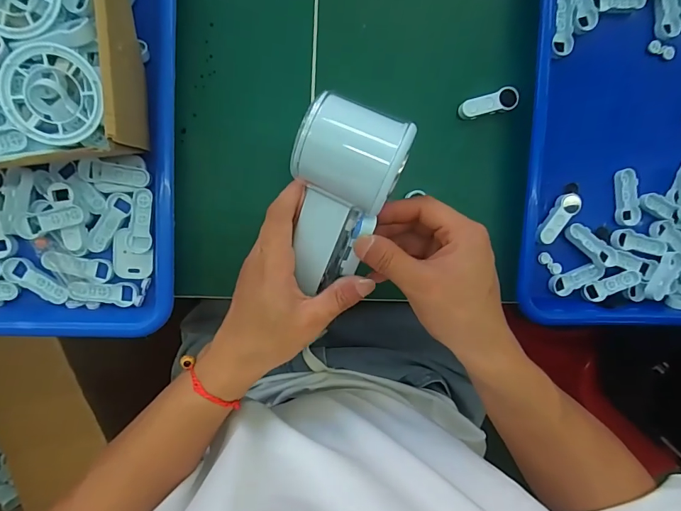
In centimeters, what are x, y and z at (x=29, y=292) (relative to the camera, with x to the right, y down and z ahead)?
(-24.3, 2.9, 31.9)

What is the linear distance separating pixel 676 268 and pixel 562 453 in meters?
0.217

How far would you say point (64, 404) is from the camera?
1.971 feet

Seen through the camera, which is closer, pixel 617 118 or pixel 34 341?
pixel 617 118

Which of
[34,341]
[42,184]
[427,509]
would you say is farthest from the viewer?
[34,341]

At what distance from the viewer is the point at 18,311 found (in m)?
0.312

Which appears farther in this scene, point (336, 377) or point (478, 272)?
point (336, 377)

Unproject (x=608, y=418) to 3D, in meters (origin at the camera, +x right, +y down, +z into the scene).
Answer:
(0.463, 0.283, 0.694)

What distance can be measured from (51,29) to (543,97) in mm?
345

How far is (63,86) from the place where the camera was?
259 millimetres

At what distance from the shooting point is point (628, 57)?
359 mm

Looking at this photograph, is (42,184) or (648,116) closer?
(42,184)

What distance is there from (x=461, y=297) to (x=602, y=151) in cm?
23.6

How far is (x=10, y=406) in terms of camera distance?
562 millimetres

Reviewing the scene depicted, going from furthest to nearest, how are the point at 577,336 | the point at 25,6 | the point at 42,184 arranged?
1. the point at 577,336
2. the point at 42,184
3. the point at 25,6

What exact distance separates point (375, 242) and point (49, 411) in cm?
60.4

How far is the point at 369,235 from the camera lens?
261 mm

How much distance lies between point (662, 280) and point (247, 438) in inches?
14.66

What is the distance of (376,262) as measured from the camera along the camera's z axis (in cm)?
26.2

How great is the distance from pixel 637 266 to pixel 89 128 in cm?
45.6

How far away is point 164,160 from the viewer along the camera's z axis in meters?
0.305

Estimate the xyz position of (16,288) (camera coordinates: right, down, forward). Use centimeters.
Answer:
(-25.2, 2.6, 31.7)

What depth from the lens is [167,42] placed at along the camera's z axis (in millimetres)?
299
